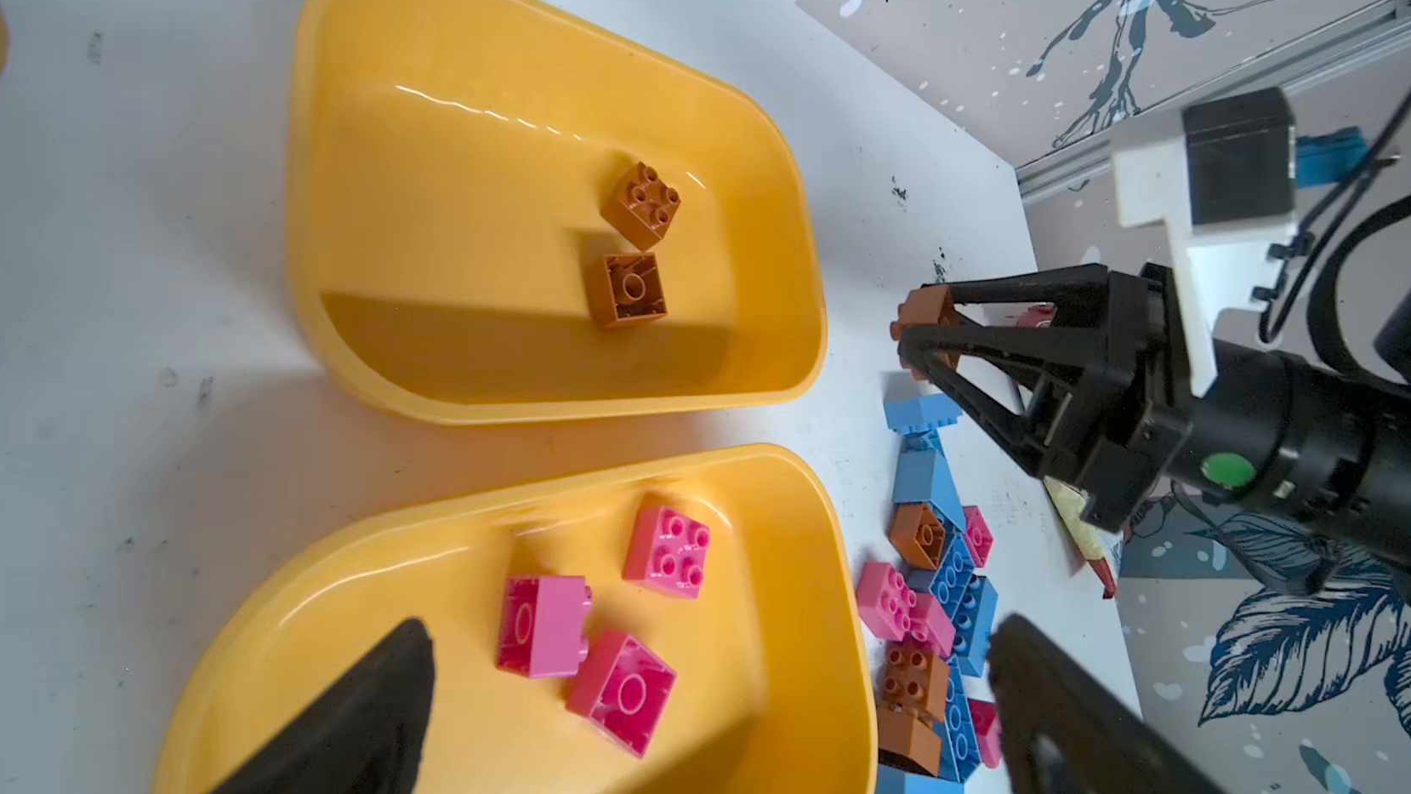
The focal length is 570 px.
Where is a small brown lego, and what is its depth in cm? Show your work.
Pixel: (641, 206)
Edges: (618, 183), (667, 230)
Span in pixels = sqrt((667 - 618)^2 + (230 - 183)^2) = 68 px
True span ≈ 3.5 cm
Depth = focal length * true span / span in pixels = 570 * 3.5 / 68 = 29.3 cm
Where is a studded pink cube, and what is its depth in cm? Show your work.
Pixel: (664, 564)
Edges: (631, 542), (705, 560)
Span in pixels = sqrt((705 - 631)^2 + (560 - 542)^2) = 76 px
True span ≈ 3.7 cm
Depth = focal length * true span / span in pixels = 570 * 3.7 / 76 = 27.8 cm
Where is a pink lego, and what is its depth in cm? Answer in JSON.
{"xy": [624, 681], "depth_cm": 23.2}
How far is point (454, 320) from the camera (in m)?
0.248
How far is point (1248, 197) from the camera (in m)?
0.177
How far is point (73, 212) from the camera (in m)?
0.181
